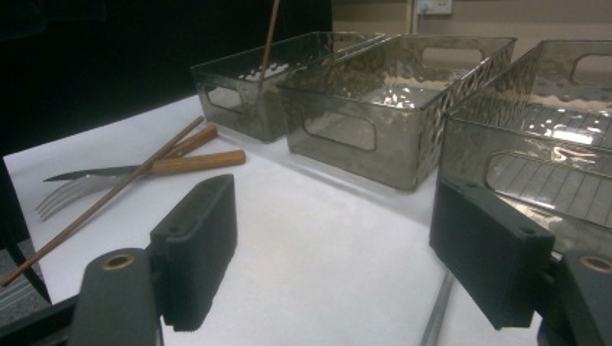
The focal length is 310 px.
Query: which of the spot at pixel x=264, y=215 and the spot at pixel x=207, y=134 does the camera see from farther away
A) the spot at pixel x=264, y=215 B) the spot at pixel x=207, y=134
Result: B) the spot at pixel x=207, y=134
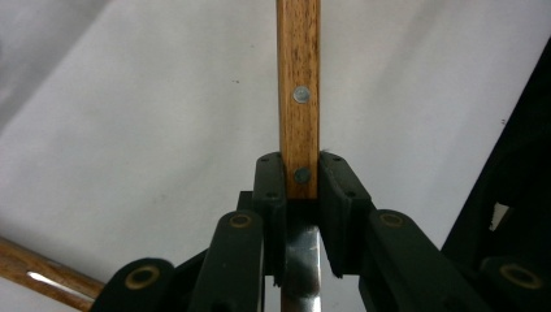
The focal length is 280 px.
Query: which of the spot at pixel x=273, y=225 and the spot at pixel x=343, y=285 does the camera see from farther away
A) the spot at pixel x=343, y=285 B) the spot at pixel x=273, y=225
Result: A) the spot at pixel x=343, y=285
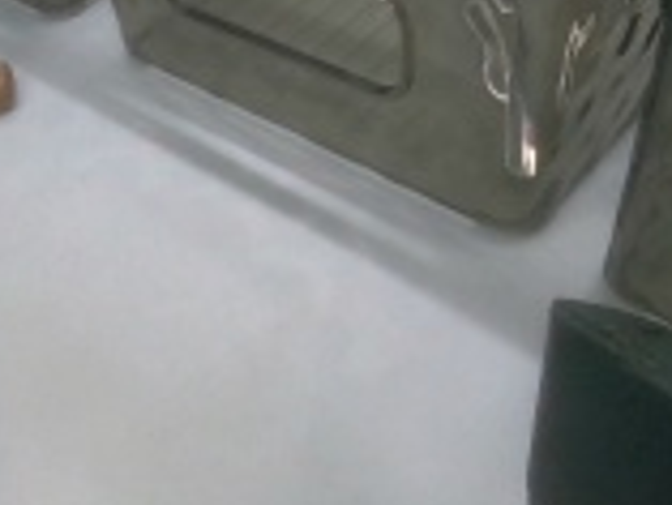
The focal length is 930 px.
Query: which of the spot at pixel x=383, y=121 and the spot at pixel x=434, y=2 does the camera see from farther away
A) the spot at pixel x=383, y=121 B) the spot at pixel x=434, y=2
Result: A) the spot at pixel x=383, y=121
